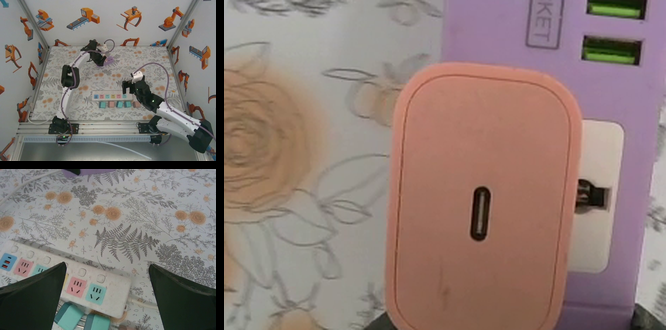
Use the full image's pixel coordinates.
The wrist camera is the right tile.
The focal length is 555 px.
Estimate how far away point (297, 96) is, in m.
0.148
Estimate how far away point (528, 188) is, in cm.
8.7
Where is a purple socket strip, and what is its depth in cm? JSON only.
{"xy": [613, 72], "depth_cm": 11.8}
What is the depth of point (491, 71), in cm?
8.3
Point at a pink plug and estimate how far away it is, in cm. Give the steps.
Location: (480, 206)
Endpoints: (390, 199), (573, 215)
Size in pixels = √((573 - 390)² + (215 - 199)²) = 184 px
Physical size ≈ 2.9 cm
Depth = focal length × physical size / size in pixels = 555 × 2.9 / 184 = 8.7 cm
